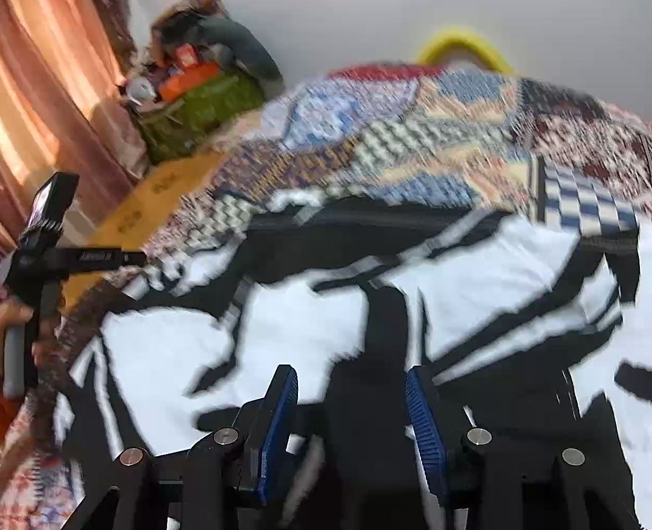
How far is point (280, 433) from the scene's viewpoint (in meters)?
0.082

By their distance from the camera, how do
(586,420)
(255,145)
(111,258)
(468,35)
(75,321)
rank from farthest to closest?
(468,35)
(255,145)
(75,321)
(111,258)
(586,420)

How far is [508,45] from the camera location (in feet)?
2.777

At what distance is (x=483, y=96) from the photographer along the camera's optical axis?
1.396ft

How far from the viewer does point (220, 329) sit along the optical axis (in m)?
0.196

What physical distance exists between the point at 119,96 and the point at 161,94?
1.469 ft

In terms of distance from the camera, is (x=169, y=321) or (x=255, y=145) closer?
(x=169, y=321)

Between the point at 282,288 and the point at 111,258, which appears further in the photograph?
the point at 111,258

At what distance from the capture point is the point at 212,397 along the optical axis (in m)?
0.164

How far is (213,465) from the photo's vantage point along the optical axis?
0.061 m

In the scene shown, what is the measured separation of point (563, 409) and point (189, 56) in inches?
64.50

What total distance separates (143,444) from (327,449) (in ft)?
0.388

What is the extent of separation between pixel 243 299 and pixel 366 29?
1349 mm

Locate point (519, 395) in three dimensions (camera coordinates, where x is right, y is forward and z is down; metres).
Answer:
(0.078, 0.106, 0.051)

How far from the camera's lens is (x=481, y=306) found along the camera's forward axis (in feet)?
0.452

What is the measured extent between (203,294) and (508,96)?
51.0 centimetres

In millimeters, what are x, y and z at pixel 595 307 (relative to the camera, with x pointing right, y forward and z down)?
(123, 109, 16)

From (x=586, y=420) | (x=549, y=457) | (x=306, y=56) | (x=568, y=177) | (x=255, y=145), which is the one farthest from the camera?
(x=306, y=56)

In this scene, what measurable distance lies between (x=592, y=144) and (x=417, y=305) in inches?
15.02

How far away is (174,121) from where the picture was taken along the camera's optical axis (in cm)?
131.7

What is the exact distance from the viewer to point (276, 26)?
1.210m

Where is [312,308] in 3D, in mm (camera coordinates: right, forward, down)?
(-7, 174, 24)

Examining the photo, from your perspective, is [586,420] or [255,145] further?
[255,145]
